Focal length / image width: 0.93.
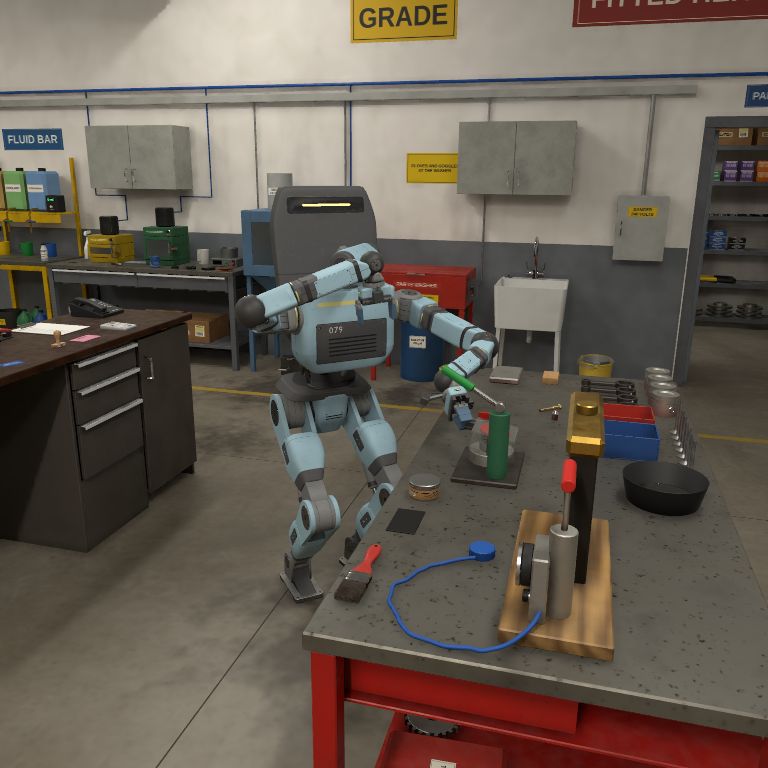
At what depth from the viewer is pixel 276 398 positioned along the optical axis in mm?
2830

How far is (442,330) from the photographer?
2.644 m

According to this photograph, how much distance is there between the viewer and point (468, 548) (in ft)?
5.304

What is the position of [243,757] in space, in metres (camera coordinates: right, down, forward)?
(-0.423, 1.125, 2.158)

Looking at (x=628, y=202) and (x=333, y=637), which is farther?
(x=628, y=202)

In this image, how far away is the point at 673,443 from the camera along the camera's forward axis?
226.1cm

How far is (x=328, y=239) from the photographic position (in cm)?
271.2

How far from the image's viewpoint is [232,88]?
6359 mm

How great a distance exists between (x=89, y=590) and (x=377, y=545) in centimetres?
194.0

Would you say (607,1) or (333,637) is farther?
(607,1)

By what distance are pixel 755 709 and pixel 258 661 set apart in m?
1.850

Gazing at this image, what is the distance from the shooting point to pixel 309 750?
7.174ft

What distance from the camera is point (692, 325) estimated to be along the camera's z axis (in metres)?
6.003

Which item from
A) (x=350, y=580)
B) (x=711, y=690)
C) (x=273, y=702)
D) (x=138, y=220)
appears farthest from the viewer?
(x=138, y=220)

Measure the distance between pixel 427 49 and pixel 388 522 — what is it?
16.932ft

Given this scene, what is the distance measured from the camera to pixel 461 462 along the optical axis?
2063mm

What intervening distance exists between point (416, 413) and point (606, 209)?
7.632 feet

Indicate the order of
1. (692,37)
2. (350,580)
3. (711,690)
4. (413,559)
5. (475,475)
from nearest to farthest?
(711,690), (350,580), (413,559), (475,475), (692,37)

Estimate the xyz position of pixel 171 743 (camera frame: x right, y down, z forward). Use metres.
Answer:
(-0.655, 1.108, 2.209)

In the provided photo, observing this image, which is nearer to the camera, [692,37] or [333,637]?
[333,637]

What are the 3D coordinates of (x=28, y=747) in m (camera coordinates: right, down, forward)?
(-1.086, 1.110, 2.188)

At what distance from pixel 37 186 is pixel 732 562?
7.077m

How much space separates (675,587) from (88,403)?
260.4 cm
